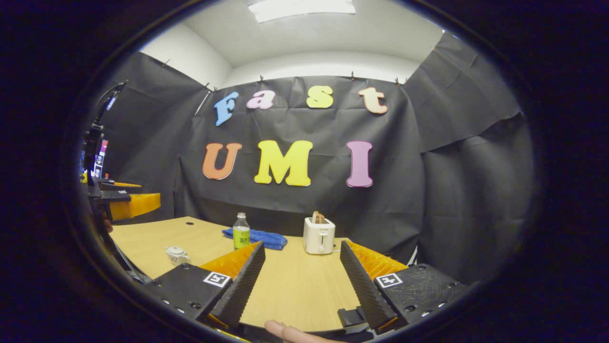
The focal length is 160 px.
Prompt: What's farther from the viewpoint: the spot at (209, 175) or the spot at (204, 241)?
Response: Of the spot at (209, 175) and the spot at (204, 241), the camera is farther from the spot at (209, 175).

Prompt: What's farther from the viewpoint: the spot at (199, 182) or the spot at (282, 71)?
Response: Of the spot at (199, 182) and the spot at (282, 71), the camera is farther from the spot at (282, 71).

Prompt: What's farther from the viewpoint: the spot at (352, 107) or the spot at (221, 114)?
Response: Of the spot at (352, 107) and the spot at (221, 114), the camera is farther from the spot at (221, 114).

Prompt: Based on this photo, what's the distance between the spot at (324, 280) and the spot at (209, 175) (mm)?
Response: The Euclidean distance from the spot at (324, 280) to the spot at (209, 175) measures 1066 mm.

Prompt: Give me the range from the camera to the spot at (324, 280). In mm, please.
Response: The depth at the spot at (324, 280) is 382 mm.

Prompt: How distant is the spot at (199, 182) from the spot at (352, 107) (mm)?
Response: Going straight from the spot at (352, 107) to the spot at (199, 182) covers 1315 mm.

